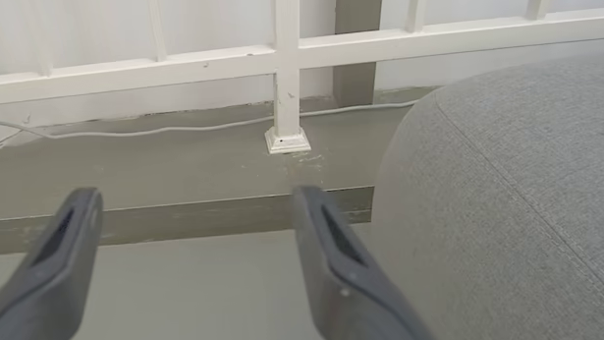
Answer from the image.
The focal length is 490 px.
sensor-to-spot at (262, 178) distance: 0.799 m.
the spot at (578, 36) ↔ the spot at (21, 153) distance: 0.986 m.
range to the spot at (410, 123): 0.511 m.
depth diff the spot at (21, 153) - the spot at (402, 205): 0.366 m.
real distance the spot at (225, 247) to the spot at (402, 205): 0.349 m.
camera-to-spot at (253, 206) distance: 0.765 m.
